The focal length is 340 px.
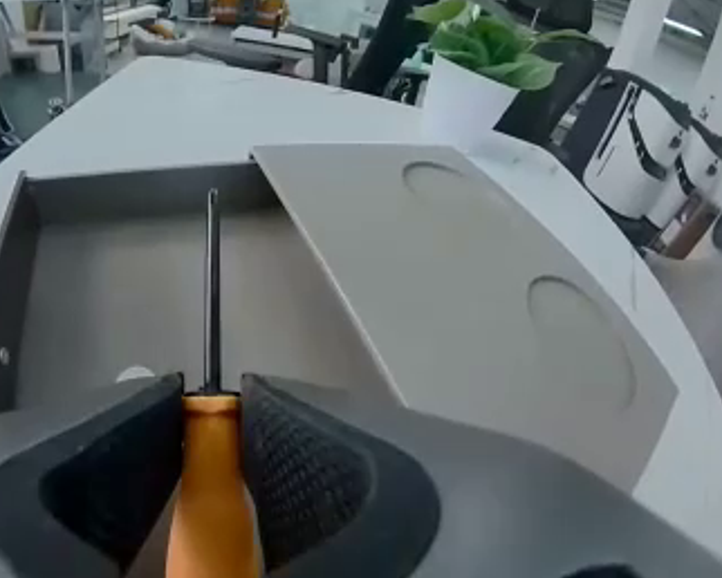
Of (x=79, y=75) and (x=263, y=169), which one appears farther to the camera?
(x=79, y=75)

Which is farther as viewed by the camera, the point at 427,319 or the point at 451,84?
the point at 451,84

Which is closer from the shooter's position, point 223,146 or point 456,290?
point 456,290

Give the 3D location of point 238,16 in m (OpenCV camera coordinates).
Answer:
(-1.605, -4.336, 4.095)

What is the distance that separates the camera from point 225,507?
9.7 cm

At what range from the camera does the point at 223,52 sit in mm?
586

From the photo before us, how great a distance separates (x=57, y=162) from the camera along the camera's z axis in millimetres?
168

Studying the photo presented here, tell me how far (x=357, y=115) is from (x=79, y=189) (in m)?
0.35

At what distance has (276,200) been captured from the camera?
21.9cm

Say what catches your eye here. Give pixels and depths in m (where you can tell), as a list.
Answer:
- screwdriver (211, 547)
- white table (153, 108): 0.258 m
- open container (5, 301): 0.087 m

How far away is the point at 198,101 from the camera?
11.67 inches

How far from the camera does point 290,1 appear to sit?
4231 millimetres

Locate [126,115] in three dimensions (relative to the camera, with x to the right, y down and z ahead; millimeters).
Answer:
(-211, -163, 236)

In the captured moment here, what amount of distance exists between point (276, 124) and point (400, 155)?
14.9 cm

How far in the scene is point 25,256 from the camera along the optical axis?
109 millimetres

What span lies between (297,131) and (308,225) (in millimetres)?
210

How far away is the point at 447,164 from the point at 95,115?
0.32 metres

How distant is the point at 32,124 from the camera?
1261mm
